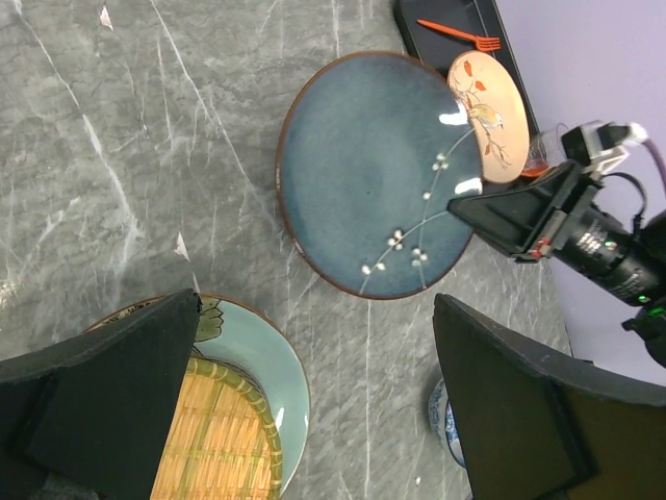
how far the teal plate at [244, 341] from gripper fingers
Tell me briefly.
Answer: It's 7.2 inches.
